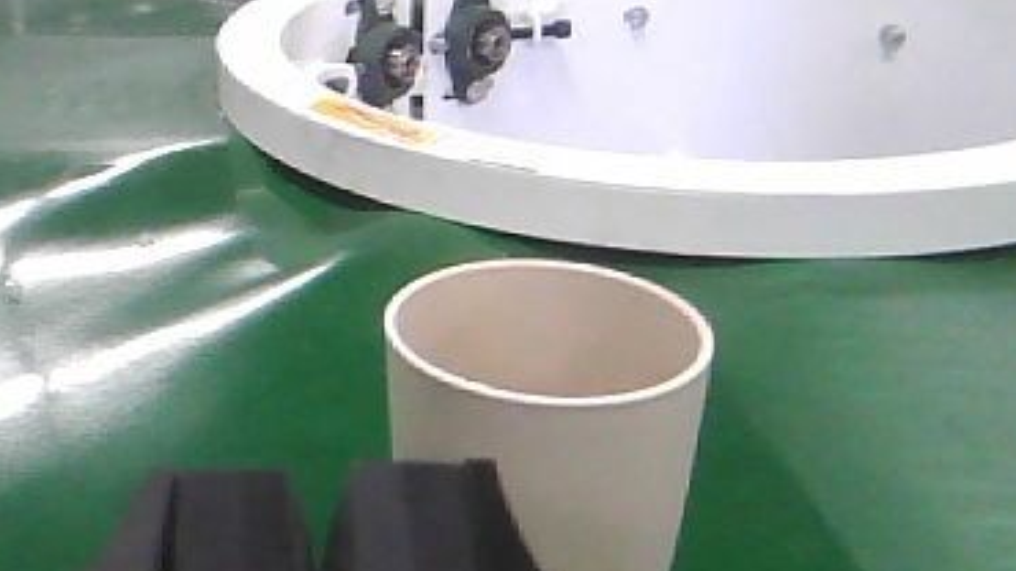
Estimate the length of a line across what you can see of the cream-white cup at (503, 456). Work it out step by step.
Real span ≈ 6.9 cm
Opposite edges: (392, 435), (686, 492)
Span in the image = √((686 − 392)² + (492 − 435)²) = 299 px
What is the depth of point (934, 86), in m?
1.041
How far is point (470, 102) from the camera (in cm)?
110.7
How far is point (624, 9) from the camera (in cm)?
113.6
